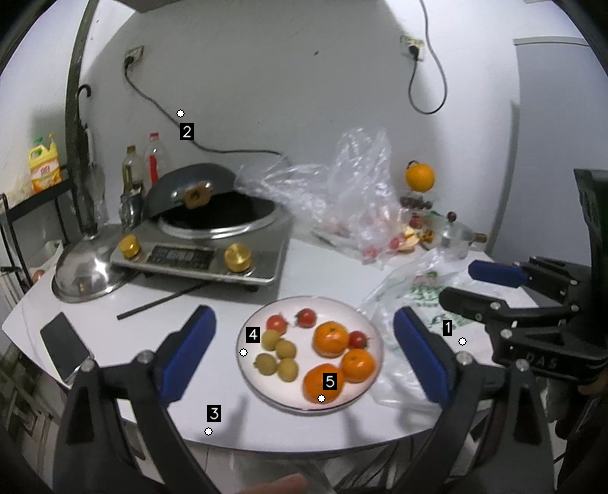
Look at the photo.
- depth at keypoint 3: 17 cm.
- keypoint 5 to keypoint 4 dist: 11 cm.
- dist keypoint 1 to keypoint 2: 95 cm.
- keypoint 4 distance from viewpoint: 25 cm.
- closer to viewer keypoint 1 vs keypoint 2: Keypoint 1.
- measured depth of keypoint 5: 19 cm.
